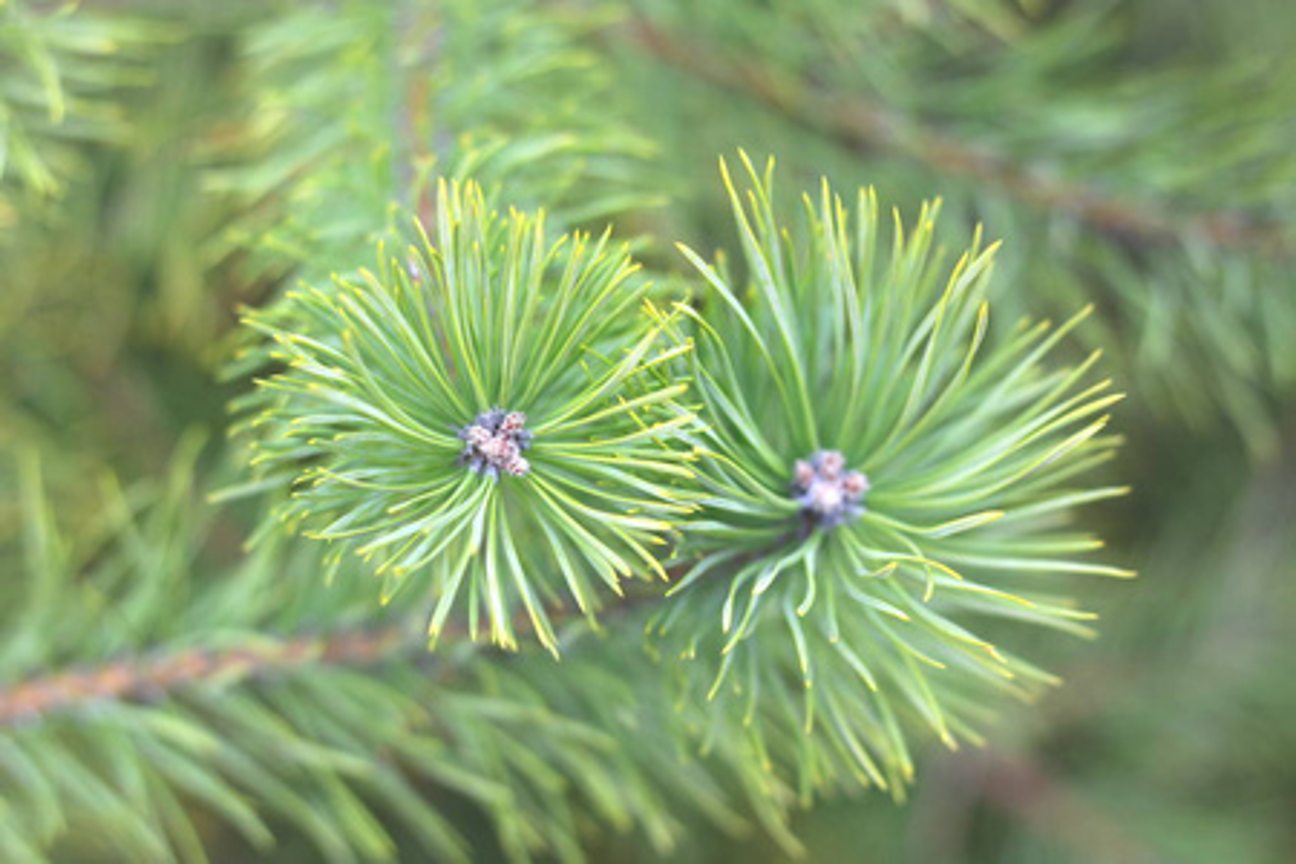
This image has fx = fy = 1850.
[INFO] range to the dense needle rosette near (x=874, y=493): 25.1 centimetres
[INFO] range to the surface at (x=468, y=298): 22.8 centimetres
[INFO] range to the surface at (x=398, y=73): 31.4 centimetres
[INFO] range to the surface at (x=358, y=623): 31.1 centimetres
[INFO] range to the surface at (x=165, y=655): 31.7 centimetres
